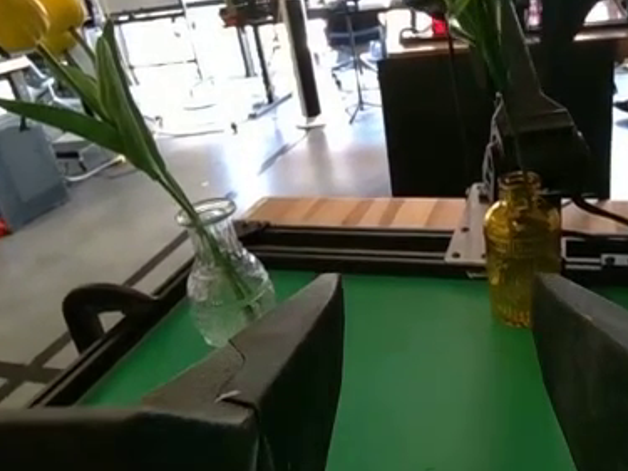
Query: In this wrist-cam shot, is the yellow vase on the left or the right side of the fingers?
Result: right
Query: With 700 mm more along my pointing direction, would I still be short of the yellow vase?
Result: no
